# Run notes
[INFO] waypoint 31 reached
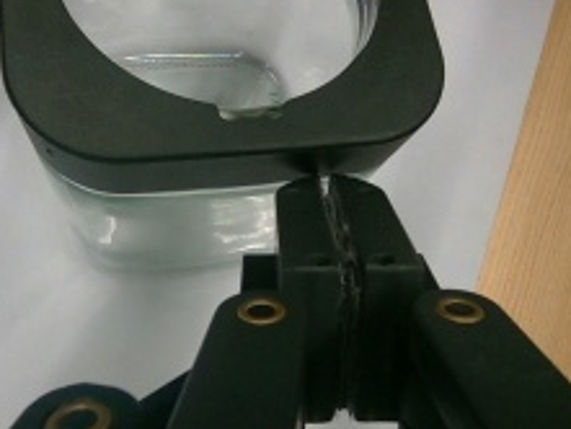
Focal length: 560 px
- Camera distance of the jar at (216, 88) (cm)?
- 18.4 cm.
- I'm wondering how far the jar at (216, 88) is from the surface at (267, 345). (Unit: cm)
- 13.1 cm.
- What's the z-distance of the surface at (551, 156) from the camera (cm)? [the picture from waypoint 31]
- 21.9 cm.
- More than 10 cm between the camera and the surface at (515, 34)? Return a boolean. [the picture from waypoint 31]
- True
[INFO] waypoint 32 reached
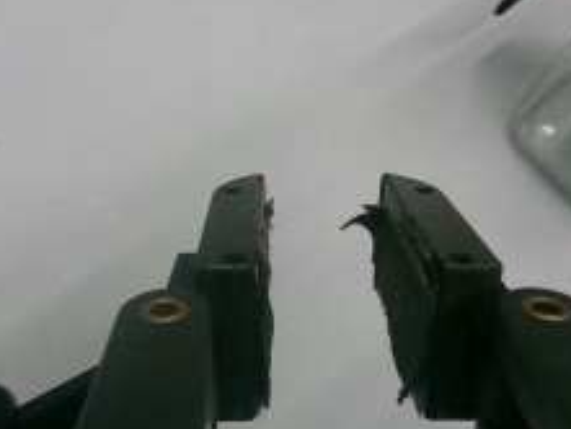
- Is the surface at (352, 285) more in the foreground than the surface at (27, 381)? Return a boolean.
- False
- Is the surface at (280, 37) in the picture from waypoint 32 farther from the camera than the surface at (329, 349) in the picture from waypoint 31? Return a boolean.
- True
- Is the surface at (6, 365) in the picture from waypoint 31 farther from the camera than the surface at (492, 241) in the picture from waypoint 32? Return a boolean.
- False
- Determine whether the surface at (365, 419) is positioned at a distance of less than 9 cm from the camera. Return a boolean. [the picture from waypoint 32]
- False
